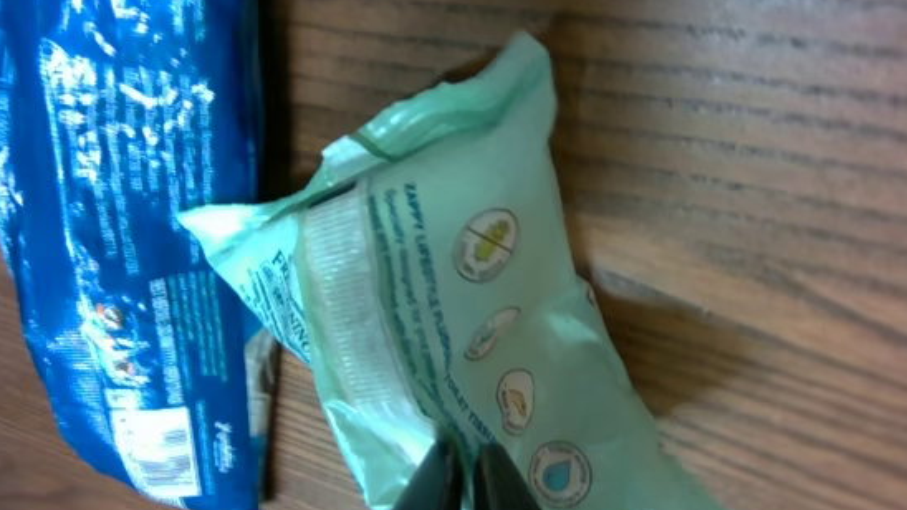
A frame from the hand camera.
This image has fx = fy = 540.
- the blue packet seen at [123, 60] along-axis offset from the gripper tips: 1 inch
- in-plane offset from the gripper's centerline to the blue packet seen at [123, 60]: 2 inches left; 3 inches up
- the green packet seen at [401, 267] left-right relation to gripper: Left
